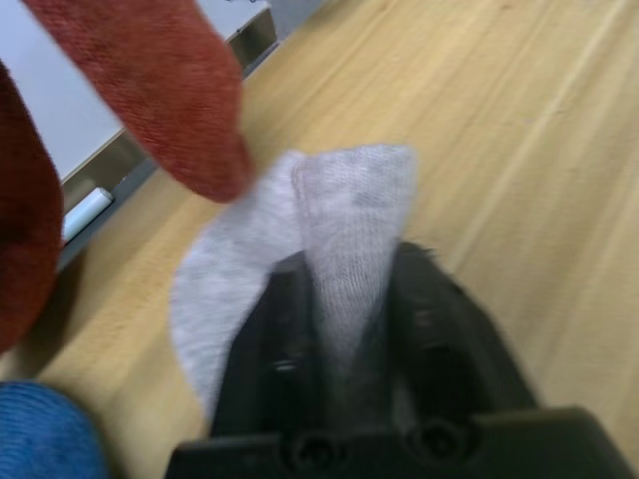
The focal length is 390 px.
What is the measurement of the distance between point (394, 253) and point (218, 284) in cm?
5.7

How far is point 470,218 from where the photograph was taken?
5.26 inches

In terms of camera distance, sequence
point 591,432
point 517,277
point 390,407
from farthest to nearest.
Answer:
point 517,277
point 390,407
point 591,432

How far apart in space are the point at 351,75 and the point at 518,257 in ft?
0.40

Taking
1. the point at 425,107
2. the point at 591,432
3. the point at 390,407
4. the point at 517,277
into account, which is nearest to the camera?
the point at 591,432

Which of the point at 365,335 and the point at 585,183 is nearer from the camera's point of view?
the point at 365,335

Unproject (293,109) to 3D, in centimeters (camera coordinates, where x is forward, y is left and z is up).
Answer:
(19.3, 1.3, 6.4)

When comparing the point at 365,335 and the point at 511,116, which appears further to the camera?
the point at 511,116

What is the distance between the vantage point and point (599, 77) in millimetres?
152

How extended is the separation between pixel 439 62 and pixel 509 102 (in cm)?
4.2

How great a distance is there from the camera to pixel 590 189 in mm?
128

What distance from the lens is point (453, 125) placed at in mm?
158

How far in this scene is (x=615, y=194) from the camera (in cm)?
12.5

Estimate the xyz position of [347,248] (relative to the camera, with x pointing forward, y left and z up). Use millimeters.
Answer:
(91, -7, -2)

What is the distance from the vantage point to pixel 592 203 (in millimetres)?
126

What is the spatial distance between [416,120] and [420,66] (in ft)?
0.12

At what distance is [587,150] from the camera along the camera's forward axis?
136 millimetres

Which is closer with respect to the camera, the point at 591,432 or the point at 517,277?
the point at 591,432

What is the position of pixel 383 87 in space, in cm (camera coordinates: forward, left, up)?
(18.2, -3.0, 7.1)

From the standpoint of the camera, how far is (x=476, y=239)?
0.423 feet

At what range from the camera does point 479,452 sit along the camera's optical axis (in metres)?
0.05

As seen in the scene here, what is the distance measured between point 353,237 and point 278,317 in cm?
2.8
